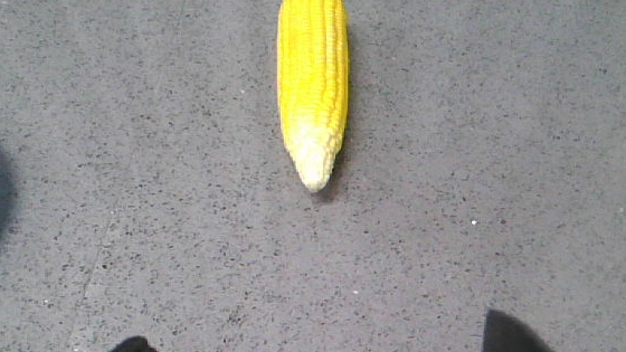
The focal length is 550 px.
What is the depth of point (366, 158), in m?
0.365
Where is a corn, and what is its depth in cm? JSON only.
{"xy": [313, 60], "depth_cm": 35.5}
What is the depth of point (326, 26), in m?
0.378
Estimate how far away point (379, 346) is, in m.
0.284
